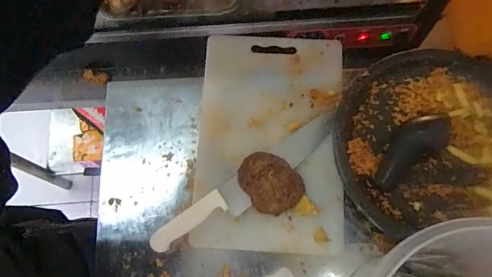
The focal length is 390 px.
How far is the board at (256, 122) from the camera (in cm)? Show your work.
Endpoints: (266, 37), (266, 251)
Real size ~ 34.1 cm
Apparent size = 251 - 37 = 214 px
Distance = focal length * real size / apparent size = 390 * 34.1 / 214 = 62.1 cm
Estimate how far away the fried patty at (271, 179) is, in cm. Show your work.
Endpoints: (244, 158), (294, 207)
Real size ~ 10.4 cm
Apparent size = sqrt((294 - 244)**2 + (207 - 158)**2) = 70 px
Distance = focal length * real size / apparent size = 390 * 10.4 / 70 = 57.9 cm
